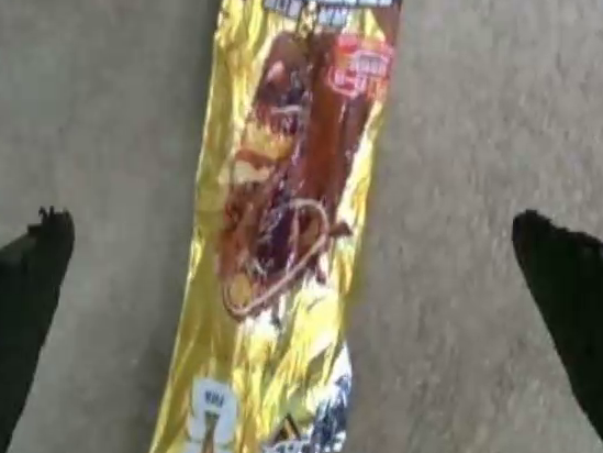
Q1. Give me the depth of the spot at pixel <382, 26>.
A1. 22.2 centimeters

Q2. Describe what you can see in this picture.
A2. A shiny gold snack wrapper with a picture of brown food on it lies on a grayish-brown surface, with two dark gripper fingers at the left and right edges.

Q3. Depth estimate for the spot at pixel <503, 257>, please.
A3. 23.5 centimeters

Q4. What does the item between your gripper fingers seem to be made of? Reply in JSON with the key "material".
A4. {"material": "shiny foil or plastic film"}

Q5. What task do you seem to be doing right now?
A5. I seem to be reaching to pick up the item between my gripper fingers.

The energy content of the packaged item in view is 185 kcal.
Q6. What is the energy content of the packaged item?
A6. The packaged item's energy content is 185 kcal.

Q7. Are the camera and the wrapper at <289, 209> less than 13 centimeters apart? Yes or no?
A7. no

